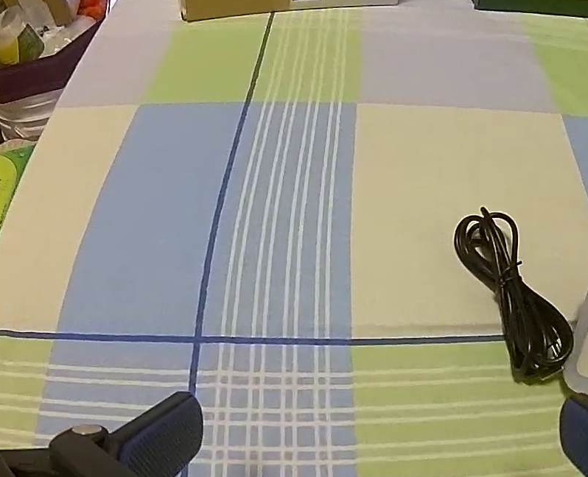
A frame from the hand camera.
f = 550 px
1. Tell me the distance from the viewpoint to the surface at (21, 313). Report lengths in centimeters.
26.5 cm
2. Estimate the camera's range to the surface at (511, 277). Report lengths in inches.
9.9 in
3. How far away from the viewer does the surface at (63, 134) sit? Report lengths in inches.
13.7 in
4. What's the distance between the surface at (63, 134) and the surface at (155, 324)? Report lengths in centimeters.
16.8 cm
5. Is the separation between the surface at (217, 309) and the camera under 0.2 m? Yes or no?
no
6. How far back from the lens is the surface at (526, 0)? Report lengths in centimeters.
42.9 cm
